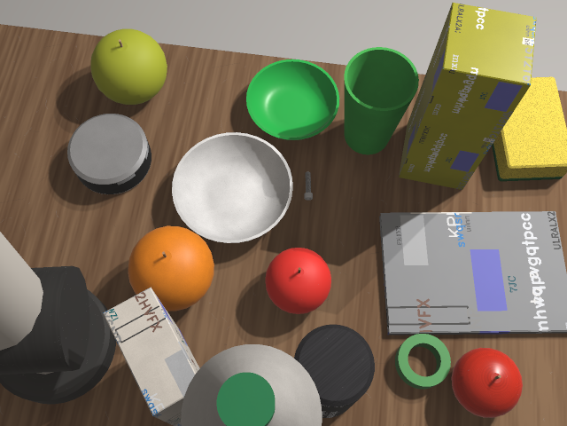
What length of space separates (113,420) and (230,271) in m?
0.18

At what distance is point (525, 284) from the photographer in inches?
26.38

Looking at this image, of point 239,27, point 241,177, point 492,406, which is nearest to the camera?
point 492,406

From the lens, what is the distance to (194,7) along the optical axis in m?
1.75

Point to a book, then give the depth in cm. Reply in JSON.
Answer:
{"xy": [473, 272], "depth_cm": 67.4}

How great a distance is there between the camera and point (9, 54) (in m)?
0.78

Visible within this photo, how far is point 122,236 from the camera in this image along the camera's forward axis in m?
0.70

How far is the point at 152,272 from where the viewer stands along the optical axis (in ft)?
1.99

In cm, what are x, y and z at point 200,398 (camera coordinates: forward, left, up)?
(38.5, 4.9, -10.9)

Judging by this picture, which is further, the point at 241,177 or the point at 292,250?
the point at 241,177

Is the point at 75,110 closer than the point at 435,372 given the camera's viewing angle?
No

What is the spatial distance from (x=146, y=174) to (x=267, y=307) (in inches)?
7.95

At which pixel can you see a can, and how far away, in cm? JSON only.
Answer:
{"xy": [337, 366], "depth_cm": 52.8}

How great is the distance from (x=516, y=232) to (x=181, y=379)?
0.40 meters

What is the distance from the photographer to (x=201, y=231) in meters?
0.67

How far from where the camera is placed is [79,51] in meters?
0.78

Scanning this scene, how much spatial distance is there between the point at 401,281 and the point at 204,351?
0.21 meters

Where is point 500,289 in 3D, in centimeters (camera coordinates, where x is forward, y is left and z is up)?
(66.8, -22.2, -7.8)

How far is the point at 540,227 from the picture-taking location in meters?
0.69
